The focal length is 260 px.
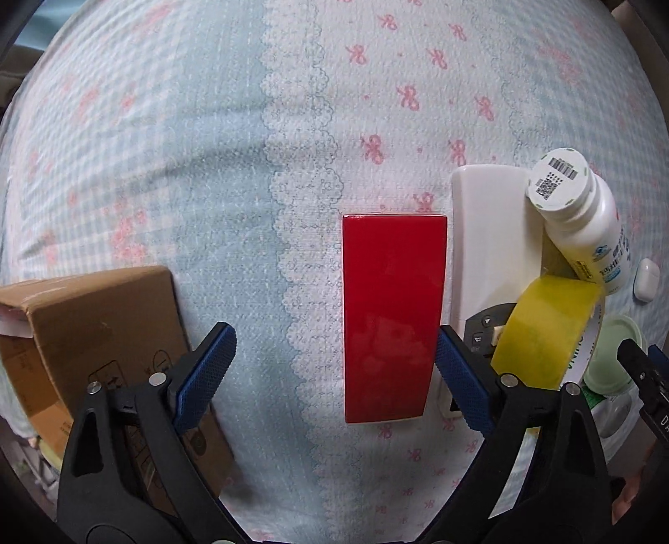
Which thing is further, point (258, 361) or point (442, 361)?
point (258, 361)

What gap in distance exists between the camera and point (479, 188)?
0.122 m

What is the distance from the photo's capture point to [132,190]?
15.1 cm

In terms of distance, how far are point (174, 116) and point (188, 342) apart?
16.7 centimetres

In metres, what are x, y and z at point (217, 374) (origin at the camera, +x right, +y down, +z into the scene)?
(-0.045, 0.041, 0.088)

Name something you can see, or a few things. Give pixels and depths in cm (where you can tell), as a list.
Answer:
- white pill bottle (586,226)
- white remote (489,260): 12.4 cm
- flat red box (391,314): 10.4 cm
- yellow tape roll (544,335)
- checked bed sheet (167,147): 14.2 cm
- cardboard box (96,335)

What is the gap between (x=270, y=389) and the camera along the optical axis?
0.160 m

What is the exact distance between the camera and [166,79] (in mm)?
139

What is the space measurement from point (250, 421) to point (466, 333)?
6.42 inches

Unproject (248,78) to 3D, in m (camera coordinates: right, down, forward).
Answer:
(-0.057, -0.127, 0.132)

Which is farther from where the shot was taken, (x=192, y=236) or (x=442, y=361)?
(x=192, y=236)

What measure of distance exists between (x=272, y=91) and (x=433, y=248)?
0.451 ft

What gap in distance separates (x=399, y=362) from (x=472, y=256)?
2.70 inches

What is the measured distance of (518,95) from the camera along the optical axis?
0.390ft

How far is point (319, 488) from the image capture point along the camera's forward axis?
16.2 centimetres

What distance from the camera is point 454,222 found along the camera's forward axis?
0.434 feet

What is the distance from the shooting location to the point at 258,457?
166 mm
